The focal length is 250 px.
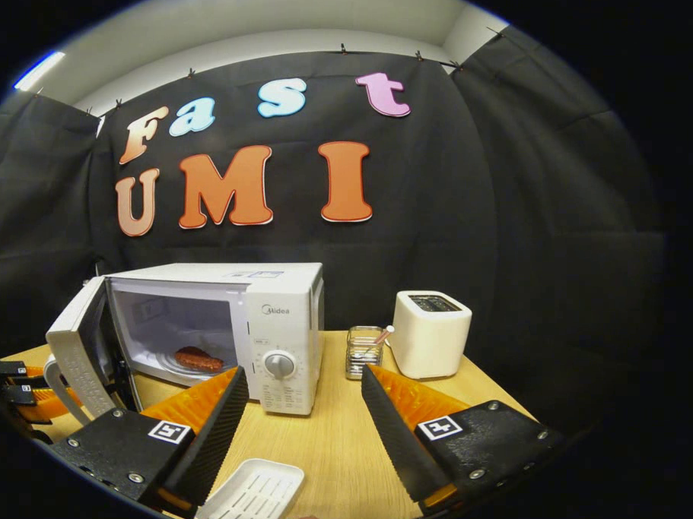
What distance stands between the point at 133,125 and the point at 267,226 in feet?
3.15

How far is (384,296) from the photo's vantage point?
29.39 inches

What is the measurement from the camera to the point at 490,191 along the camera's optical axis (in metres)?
0.75

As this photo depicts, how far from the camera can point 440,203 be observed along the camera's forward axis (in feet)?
2.43

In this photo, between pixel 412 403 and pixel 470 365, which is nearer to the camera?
pixel 412 403

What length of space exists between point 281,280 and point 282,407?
22.4 cm

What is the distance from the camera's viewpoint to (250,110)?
0.67m

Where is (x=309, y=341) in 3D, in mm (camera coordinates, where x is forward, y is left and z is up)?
(288, 43, -118)

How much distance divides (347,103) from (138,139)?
90.8cm

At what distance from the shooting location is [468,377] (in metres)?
0.39

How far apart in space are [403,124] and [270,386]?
3.005 feet

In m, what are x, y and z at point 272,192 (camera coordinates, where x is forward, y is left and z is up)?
(0.699, 0.222, 0.237)

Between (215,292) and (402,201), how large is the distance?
24.40 inches

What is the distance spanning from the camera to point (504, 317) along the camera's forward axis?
0.66 m

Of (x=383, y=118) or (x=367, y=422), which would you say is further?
(x=383, y=118)

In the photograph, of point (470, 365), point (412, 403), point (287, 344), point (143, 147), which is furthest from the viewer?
point (143, 147)

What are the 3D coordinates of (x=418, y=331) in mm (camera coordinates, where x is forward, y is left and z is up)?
(398, -130, -141)

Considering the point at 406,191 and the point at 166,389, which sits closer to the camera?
the point at 166,389

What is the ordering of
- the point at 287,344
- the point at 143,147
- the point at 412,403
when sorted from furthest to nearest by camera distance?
1. the point at 143,147
2. the point at 287,344
3. the point at 412,403

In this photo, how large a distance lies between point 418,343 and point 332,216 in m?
0.48

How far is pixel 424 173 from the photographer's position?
732 mm

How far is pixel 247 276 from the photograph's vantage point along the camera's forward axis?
0.35 m

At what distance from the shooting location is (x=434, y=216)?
741mm
